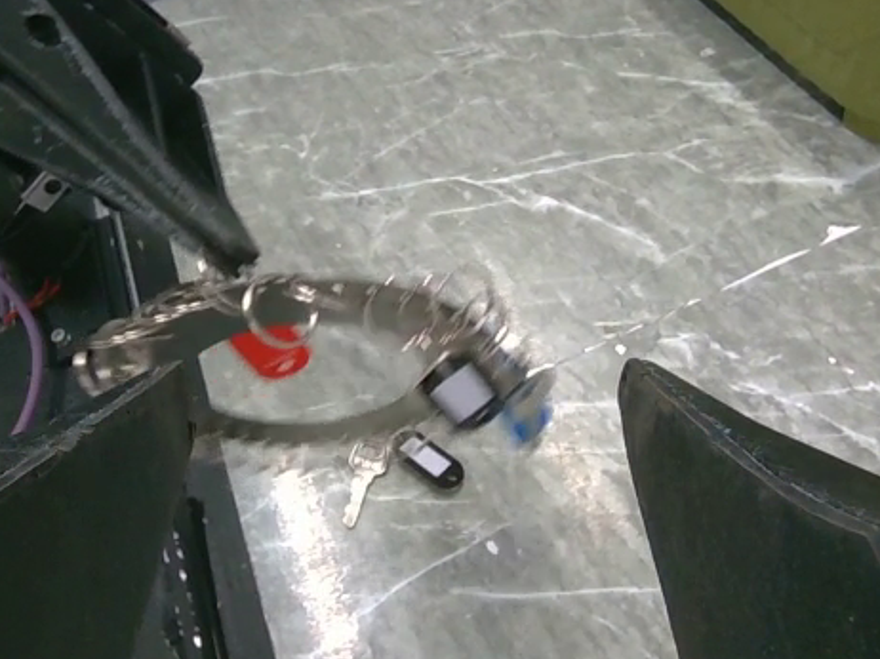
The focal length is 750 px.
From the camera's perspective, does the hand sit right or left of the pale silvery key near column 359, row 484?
right

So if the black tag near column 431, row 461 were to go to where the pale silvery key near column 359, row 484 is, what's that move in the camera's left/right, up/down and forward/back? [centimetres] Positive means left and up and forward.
(4.3, -1.5, 0.6)

